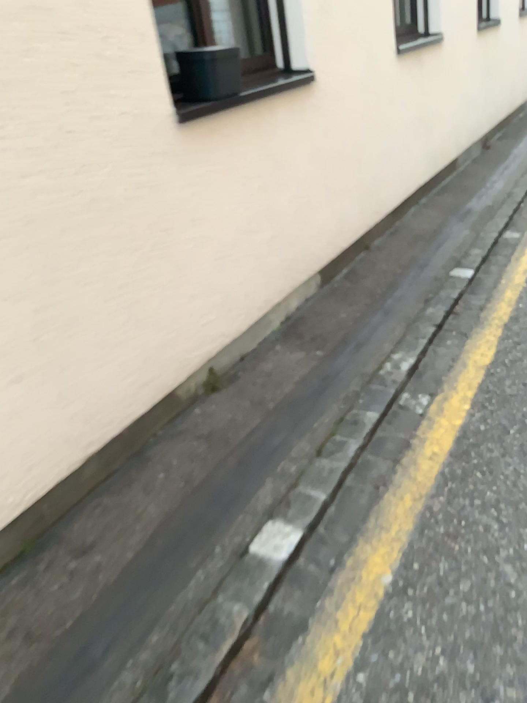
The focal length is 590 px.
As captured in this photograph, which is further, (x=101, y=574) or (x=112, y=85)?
(x=112, y=85)

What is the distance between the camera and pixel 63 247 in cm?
180

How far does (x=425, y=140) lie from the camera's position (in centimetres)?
496

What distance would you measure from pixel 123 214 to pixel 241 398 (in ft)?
2.93

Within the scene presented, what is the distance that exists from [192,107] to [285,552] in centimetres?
168

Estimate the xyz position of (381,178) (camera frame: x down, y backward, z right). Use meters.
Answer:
(-1.16, -4.15, 0.84)

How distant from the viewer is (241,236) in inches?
105

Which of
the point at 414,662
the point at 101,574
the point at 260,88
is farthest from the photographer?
the point at 260,88

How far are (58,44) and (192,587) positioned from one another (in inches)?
62.5

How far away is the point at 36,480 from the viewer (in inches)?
71.0

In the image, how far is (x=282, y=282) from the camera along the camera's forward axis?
3.06 meters

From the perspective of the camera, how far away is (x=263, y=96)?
8.86 ft

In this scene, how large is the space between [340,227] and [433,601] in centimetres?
253

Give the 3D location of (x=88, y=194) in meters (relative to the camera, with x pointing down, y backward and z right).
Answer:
(-0.47, -1.86, -0.55)

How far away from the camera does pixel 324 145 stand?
10.8ft

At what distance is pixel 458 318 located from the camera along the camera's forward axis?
9.87ft

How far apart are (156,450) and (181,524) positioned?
0.42 meters

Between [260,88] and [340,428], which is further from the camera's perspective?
[260,88]

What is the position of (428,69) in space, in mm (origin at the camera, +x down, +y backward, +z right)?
(-2253, -4824, 1359)

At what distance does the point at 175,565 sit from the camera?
5.54 feet

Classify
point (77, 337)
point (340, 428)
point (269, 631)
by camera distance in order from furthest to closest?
point (340, 428)
point (77, 337)
point (269, 631)

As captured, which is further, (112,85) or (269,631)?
(112,85)

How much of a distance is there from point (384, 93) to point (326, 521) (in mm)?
3206
